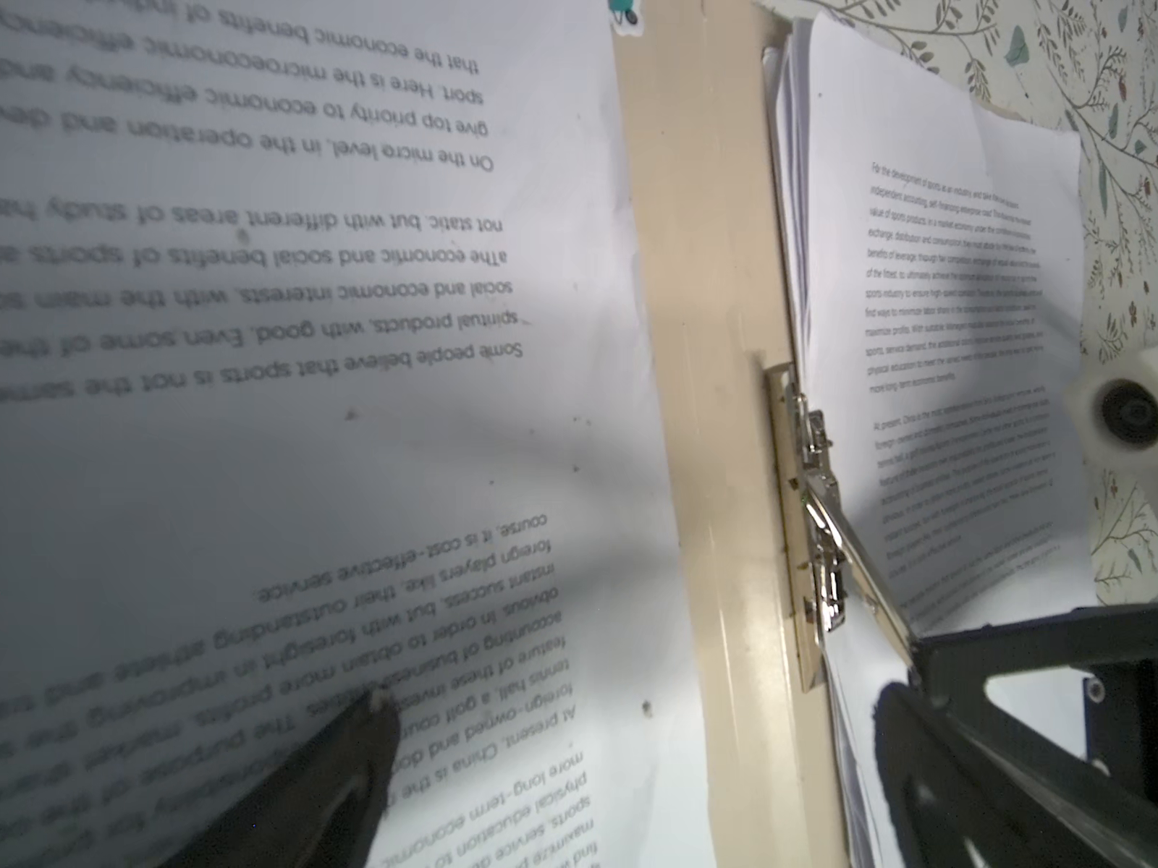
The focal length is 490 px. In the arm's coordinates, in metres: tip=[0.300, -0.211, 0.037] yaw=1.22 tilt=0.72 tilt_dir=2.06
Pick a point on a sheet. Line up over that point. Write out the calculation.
Sheet: at (302, 426)
Going straight down, the gripper lands at: (578, 671)
Offset right in the picture: about -0.055 m
Offset up in the picture: about 0.052 m
Picture right, in the arm's axes = (cos(yaw), sin(yaw)) = (cos(1.22), sin(1.22)) = (0.344, 0.939)
Picture up, in the arm's axes = (-sin(yaw), cos(yaw)) = (-0.939, 0.344)
Move = offset right * picture right + offset up * picture up = -0.055 * (0.344, 0.939) + 0.052 * (-0.939, 0.344) = (-0.068, -0.034) m
Target = tip + move = (0.300, -0.211) + (-0.068, -0.034) = (0.232, -0.245) m
Length of the move = sqrt((-0.068)^2 + (-0.034)^2) = 0.076 m
Lined up to begin with (within 0.02 m)? 0.076 >= 0.02, so no
